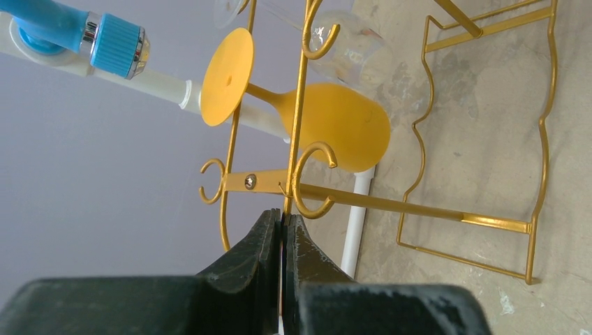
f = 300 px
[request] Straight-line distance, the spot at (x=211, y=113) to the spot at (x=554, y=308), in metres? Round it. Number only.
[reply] 0.39
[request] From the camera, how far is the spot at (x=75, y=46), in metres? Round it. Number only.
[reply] 0.19
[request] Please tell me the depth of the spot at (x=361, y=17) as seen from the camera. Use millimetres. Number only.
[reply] 610
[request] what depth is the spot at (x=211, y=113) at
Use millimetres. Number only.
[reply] 227
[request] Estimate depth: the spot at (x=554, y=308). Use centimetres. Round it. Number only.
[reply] 31
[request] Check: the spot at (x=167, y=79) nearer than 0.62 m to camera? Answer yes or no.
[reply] Yes.
